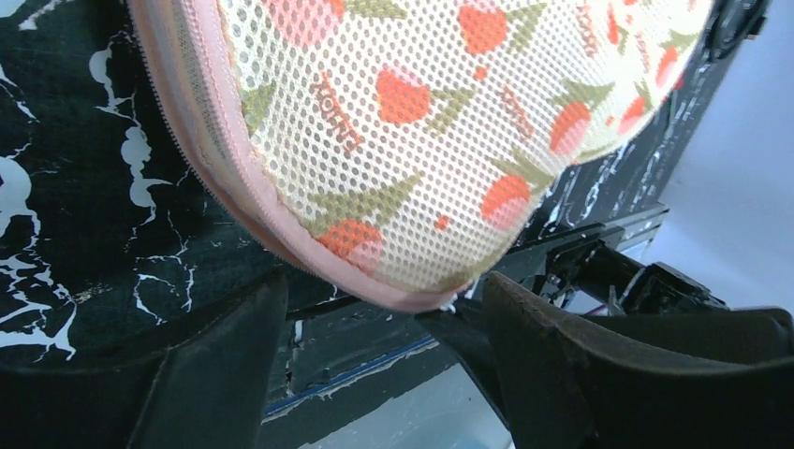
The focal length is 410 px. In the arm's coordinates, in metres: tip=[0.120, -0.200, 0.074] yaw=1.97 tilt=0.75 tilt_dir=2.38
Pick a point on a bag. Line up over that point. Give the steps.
Bag: pixel (381, 121)
Where the gripper would land: (298, 209)
Gap right in the picture ≈ 0.002 m
Gap up in the picture ≈ 0.058 m
Picture right, in the arm's axes = (cos(yaw), sin(yaw)) = (cos(1.97), sin(1.97)) = (-0.389, 0.921)
Picture up, in the arm's axes = (-sin(yaw), cos(yaw)) = (-0.921, -0.389)
Move = gap right × picture right + gap up × picture up = 0.002 × (-0.389, 0.921) + 0.058 × (-0.921, -0.389) = (-0.054, -0.021) m
New position = tip + move = (0.120, -0.200) + (-0.054, -0.021) = (0.066, -0.221) m
Length of the move = √((-0.054)² + (-0.021)²) = 0.058 m
Lined up already (within 0.02 m)? 0.058 ≥ 0.02, so no
